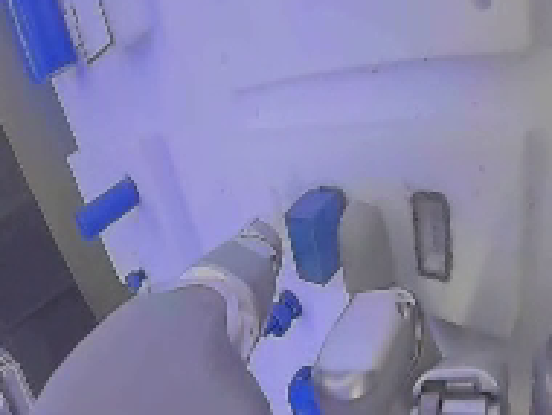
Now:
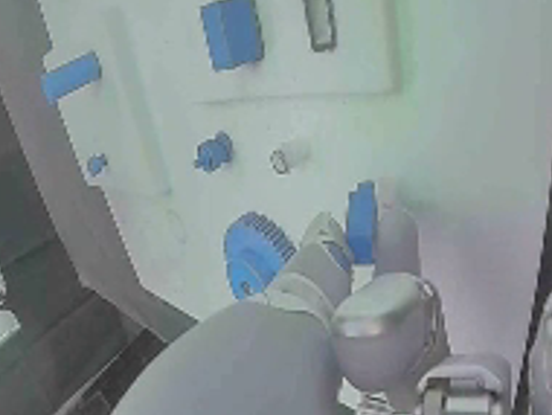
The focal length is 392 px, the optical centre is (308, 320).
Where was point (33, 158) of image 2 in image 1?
[56, 229]
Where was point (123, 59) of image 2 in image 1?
[166, 189]
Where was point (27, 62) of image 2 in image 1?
[50, 153]
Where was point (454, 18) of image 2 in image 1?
out of view
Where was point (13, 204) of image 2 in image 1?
[33, 257]
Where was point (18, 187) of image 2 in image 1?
[38, 239]
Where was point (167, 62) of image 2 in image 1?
[223, 210]
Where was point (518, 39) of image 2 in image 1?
out of view
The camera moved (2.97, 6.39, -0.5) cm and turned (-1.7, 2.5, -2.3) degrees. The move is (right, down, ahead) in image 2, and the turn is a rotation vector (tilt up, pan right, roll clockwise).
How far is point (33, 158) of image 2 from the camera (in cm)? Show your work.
In image 1: (56, 229)
Lens distortion: too large to triangulate
Estimated depth ≈ 53.0 cm
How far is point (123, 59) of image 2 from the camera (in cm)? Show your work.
In image 1: (166, 189)
Lens distortion: too large to triangulate
Estimated depth ≈ 20.7 cm
